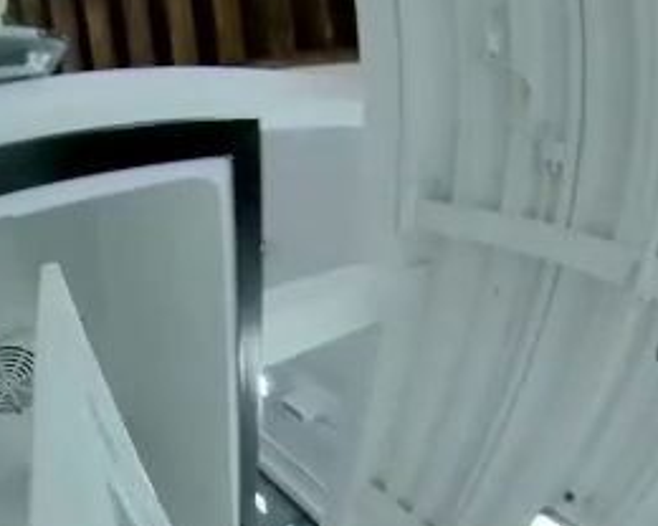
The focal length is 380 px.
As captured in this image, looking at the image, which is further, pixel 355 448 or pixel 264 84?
pixel 355 448

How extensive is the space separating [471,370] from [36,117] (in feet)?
7.034

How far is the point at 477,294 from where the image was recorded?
1.982m

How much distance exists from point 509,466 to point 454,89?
1822 millimetres

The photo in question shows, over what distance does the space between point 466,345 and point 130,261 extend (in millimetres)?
2001

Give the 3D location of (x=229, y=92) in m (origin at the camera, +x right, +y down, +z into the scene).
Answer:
(-0.317, -0.626, 1.388)

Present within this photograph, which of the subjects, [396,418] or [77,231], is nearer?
[77,231]

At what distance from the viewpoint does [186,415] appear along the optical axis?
301 millimetres

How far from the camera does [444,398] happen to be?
216.8 centimetres

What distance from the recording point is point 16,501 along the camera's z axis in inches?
11.56

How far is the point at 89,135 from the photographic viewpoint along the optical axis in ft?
0.518

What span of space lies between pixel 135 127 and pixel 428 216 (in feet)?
5.933

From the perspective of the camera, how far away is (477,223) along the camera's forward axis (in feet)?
5.738

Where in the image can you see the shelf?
[112, 512]

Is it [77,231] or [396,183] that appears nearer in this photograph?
[77,231]

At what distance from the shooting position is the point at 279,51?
2.062 metres

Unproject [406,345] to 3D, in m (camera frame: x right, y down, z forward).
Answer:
(0.444, 0.442, 2.233)

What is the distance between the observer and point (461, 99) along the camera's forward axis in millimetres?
1870
